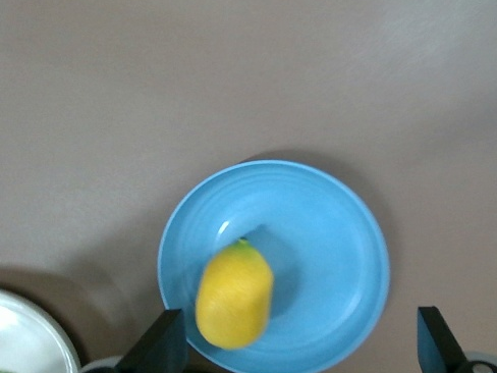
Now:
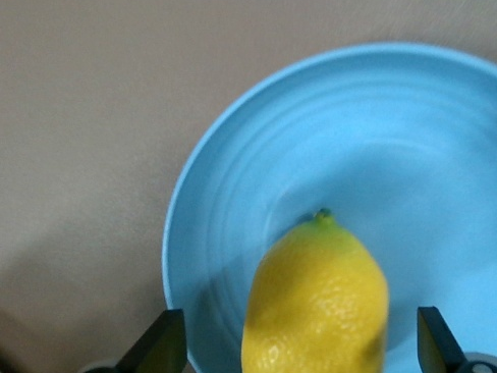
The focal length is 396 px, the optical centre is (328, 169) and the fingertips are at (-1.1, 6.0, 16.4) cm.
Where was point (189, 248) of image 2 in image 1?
[173, 254]
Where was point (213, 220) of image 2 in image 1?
[186, 240]
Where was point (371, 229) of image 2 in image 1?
[267, 250]
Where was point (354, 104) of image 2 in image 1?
[263, 184]
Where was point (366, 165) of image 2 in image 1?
[267, 216]
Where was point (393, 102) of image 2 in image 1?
[283, 185]
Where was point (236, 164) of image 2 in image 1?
[201, 210]
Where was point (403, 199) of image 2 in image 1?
[285, 237]
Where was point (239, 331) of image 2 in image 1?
[195, 297]
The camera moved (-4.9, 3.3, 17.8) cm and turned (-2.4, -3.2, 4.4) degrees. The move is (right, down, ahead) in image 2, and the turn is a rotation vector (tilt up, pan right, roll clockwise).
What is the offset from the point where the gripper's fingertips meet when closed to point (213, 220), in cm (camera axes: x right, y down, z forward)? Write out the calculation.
Match in image 1: (186, 240)
Lens distortion: small, but there's too little parallax to triangulate reliably
Depth by eye ≈ 18.9 cm
Right of the camera = (x - centre x) × depth / focal length = (213 - 328) × 18.9 / 396 = -5.5 cm
Down from the camera = (y - centre y) × depth / focal length = (220 - 169) × 18.9 / 396 = 2.4 cm
From the fingertips = (right, down, depth) - fingertips = (-5.5, 2.4, 18.9) - (-1.1, 6.0, 16.4) = (-4.4, -3.6, 2.5) cm
Would closing now pinch that exact spot? no
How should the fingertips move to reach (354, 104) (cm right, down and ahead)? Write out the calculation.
Match in image 1: (263, 184)
Lens distortion: small
With the camera's turn undone = (263, 184) rotated by (2.4, 3.2, -4.4) degrees = (286, 171)
Disparity in x = 286 - 354 = -68 px
Pixels from centre = 286 - 328 = -42 px
Depth = (focal length × move right - pixels from centre × move ahead) / disparity = (396 × (-4.9) - (-42) × 17.8) / (-68) = (-1940.4 - (-747.6)) / (-68) = -1192.8 / (-68) = 17.5 cm
Right of the camera = (x - centre x) × depth / focal length = (354 - 328) × 17.5 / 396 = 1.1 cm
Down from the camera = (y - centre y) × depth / focal length = (104 - 169) × 17.5 / 396 = -2.9 cm
From the fingertips = (right, down, depth) - fingertips = (1.1, -2.9, 17.5) - (-1.1, 6.0, 16.4) = (2.2, -8.9, 1.1) cm
Would closing now pinch that exact spot? no
